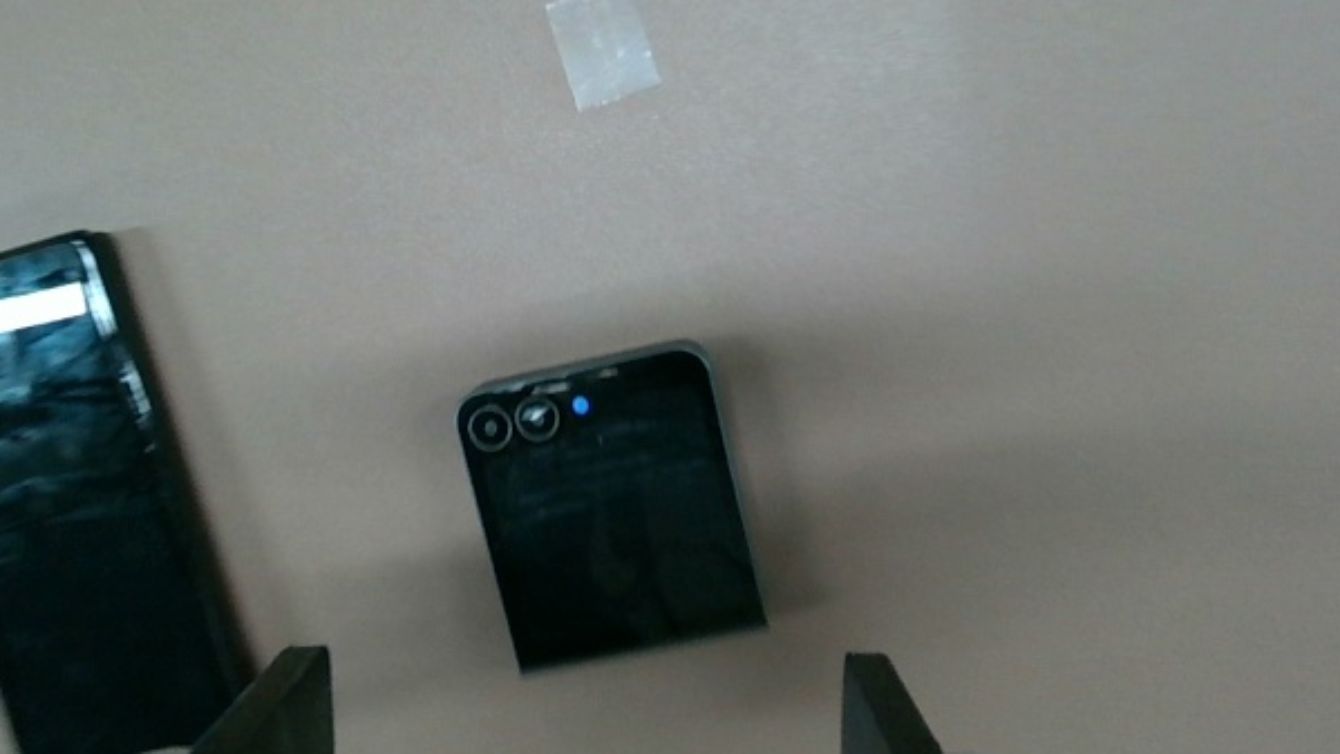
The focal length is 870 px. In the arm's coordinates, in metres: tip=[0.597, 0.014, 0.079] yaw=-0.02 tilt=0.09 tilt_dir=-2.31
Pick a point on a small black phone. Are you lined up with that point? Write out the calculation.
Small black phone: pixel (616, 513)
Spot straight below the gripper: (621, 532)
Error right in the image ≈ -0.002 m
Error up in the image ≈ 0.005 m
Image right, in the arm's axes = (cos(yaw), sin(yaw)) = (cos(-0.02), sin(-0.02)) = (1.000, -0.020)
Image up, in the arm's axes = (-sin(yaw), cos(yaw)) = (0.020, 1.000)
Move = error right · image right + error up · image up = -0.002 · (1.000, -0.020) + 0.005 · (0.020, 1.000) = (-0.002, 0.005) m
New position = tip + move = (0.597, 0.014) + (-0.002, 0.005) = (0.595, 0.019) m
Length of the move = √((-0.002)² + 0.005²) = 0.005 m
Lined up (within 0.02 m)? 0.005 < 0.02, so yes
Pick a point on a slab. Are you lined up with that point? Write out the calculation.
Slab: pixel (70, 513)
Spot straight below the gripper: (621, 532)
Error right in the image ≈ -0.160 m
Error up in the image ≈ 0.004 m
Image right, in the arm's axes = (cos(yaw), sin(yaw)) = (cos(-0.02), sin(-0.02)) = (1.000, -0.020)
Image up, in the arm's axes = (-sin(yaw), cos(yaw)) = (0.020, 1.000)
Move = error right · image right + error up · image up = -0.160 · (1.000, -0.020) + 0.004 · (0.020, 1.000) = (-0.160, 0.007) m
New position = tip + move = (0.597, 0.014) + (-0.160, 0.007) = (0.437, 0.021) m
Length of the move = √((-0.160)² + 0.007²) = 0.160 m
Lined up (within 0.02 m)? 0.160 ≥ 0.02, so no
